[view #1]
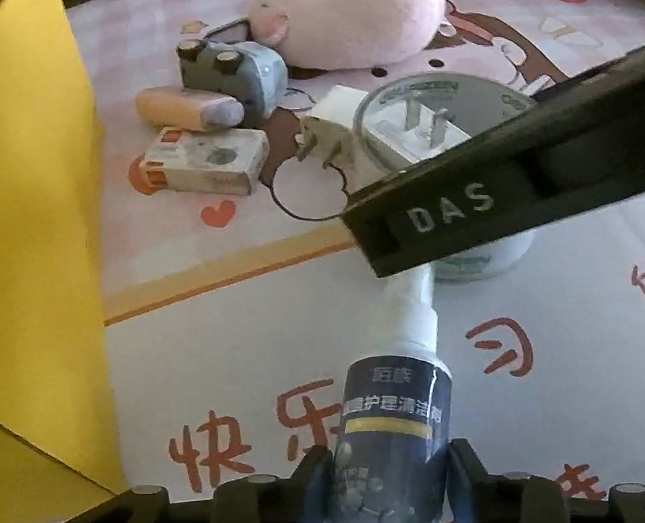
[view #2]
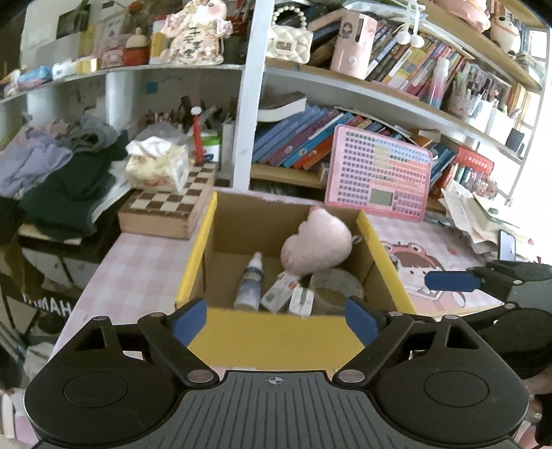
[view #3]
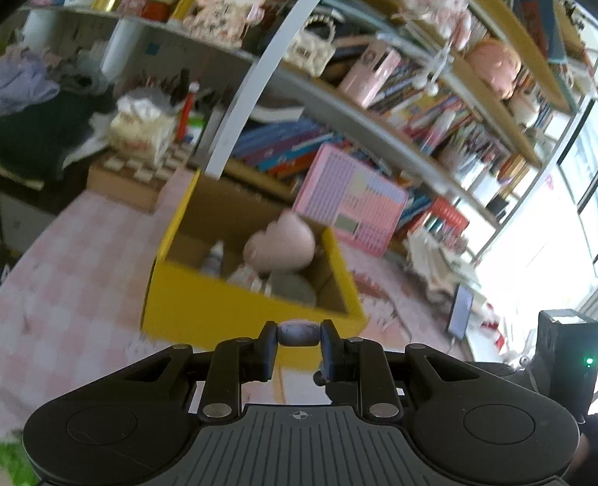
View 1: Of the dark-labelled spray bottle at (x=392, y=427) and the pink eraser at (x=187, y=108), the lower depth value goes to the dark-labelled spray bottle.
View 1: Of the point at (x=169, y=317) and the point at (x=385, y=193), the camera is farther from the point at (x=169, y=317).
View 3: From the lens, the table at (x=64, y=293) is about twenty-five centimetres away.
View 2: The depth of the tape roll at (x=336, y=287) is forty centimetres.
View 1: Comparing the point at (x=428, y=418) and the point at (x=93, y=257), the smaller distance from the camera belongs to the point at (x=428, y=418).
